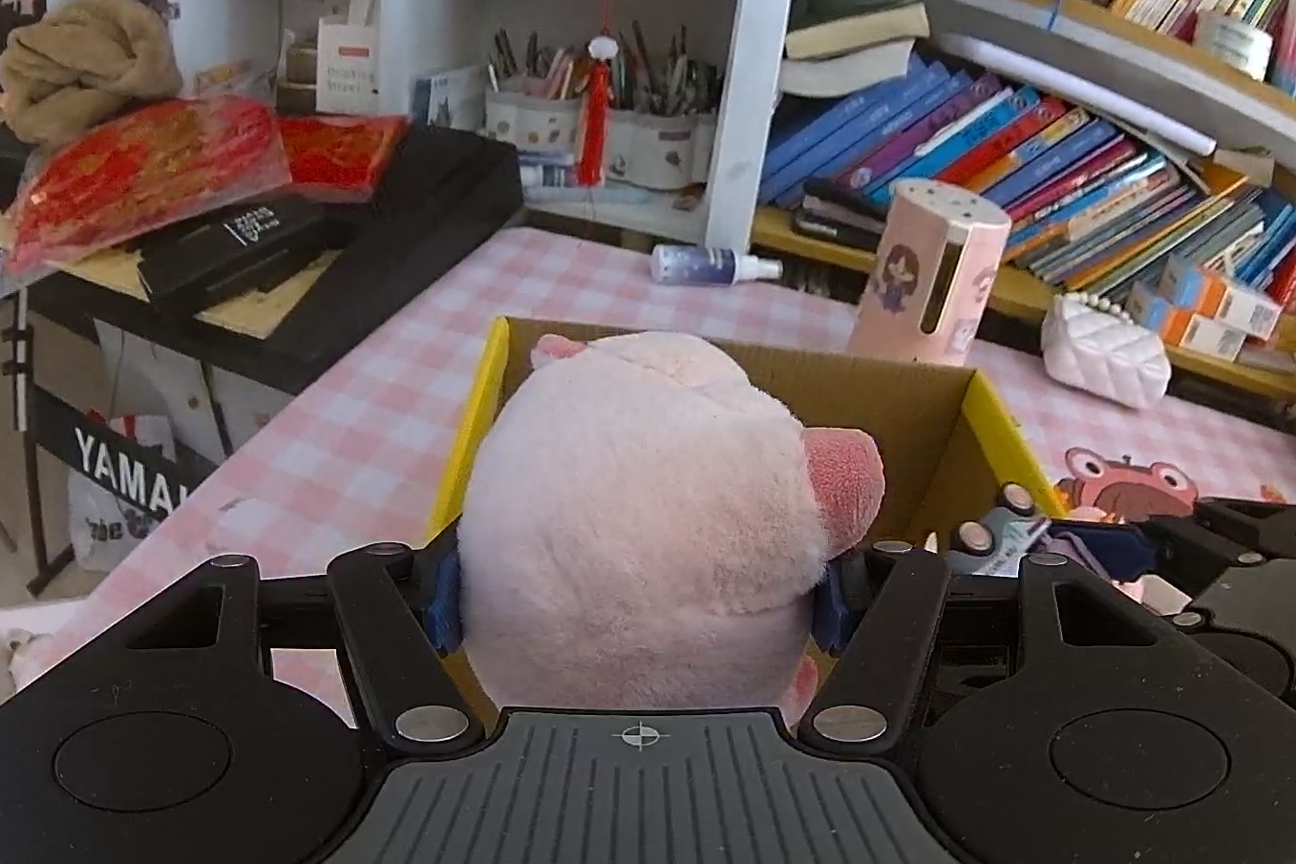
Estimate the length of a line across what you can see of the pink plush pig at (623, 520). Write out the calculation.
Physical size ≈ 6.5 cm
Endpoints: (461, 514), (866, 531)
Apparent size = √((866 − 461)² + (531 − 514)²) = 405 px
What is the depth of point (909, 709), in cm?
6.1
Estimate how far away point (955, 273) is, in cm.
41.0
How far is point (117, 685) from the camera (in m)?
0.054
